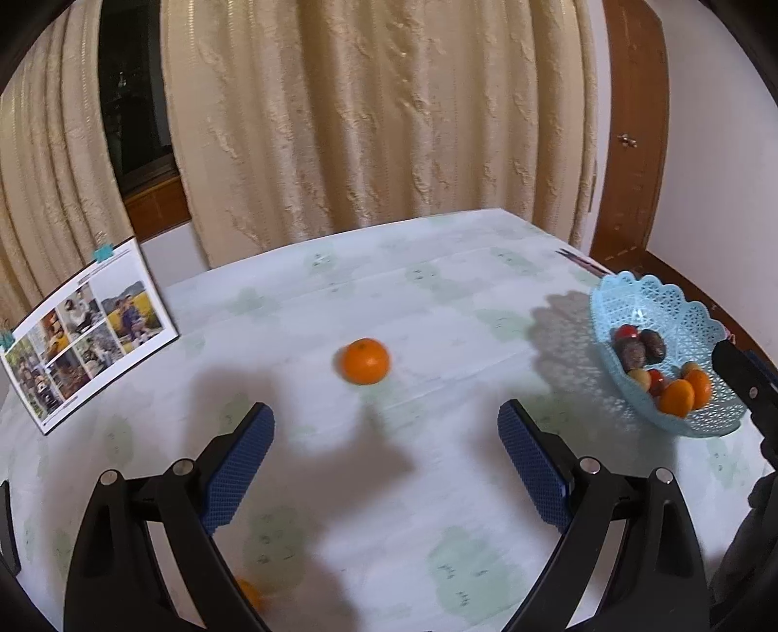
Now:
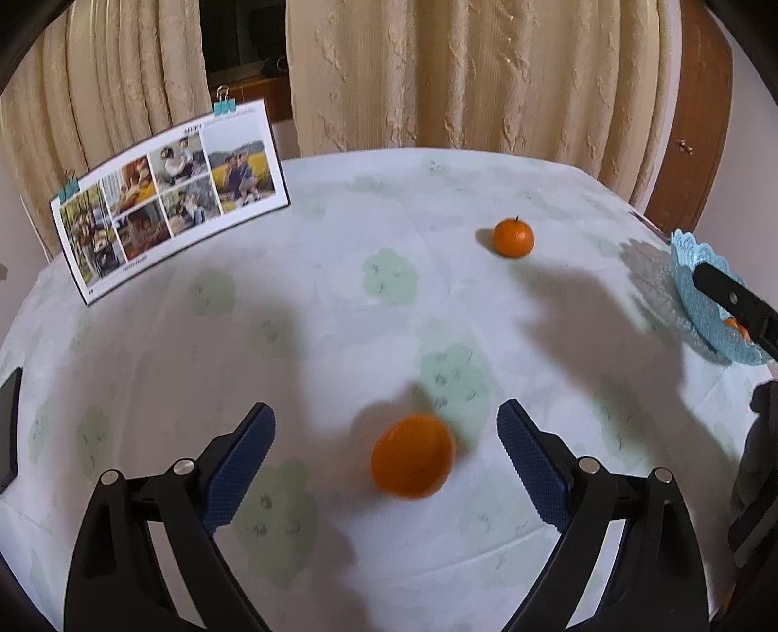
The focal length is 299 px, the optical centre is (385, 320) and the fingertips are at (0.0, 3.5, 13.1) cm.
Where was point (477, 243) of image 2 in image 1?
[332, 368]
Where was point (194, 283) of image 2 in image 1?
[108, 428]
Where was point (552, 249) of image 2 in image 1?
[423, 357]
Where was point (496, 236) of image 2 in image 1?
[346, 364]
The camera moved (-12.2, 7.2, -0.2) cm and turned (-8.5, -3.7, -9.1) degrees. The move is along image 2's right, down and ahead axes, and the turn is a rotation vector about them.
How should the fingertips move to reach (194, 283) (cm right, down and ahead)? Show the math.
In image 1: (108, 428)
Lens distortion: too large to triangulate
Depth ≈ 23.6 cm
Right of the camera ≈ -17.8 cm
Down from the camera ≈ -3.5 cm
Offset = (right, down, depth) − fingertips = (-17.8, -3.5, 23.6) − (0.0, 3.5, 13.1) = (-17.8, -7.0, 10.5) cm
Between the fingers? no
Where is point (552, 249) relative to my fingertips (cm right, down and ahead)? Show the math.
In image 1: (423, 357)
Lens distortion: too large to triangulate
Depth ≈ 26.7 cm
Right of the camera ≈ 17.1 cm
Down from the camera ≈ -7.3 cm
Offset = (right, down, depth) − fingertips = (17.1, -7.3, 26.7) − (0.0, 3.5, 13.1) = (17.1, -10.8, 13.6) cm
Between the fingers? no
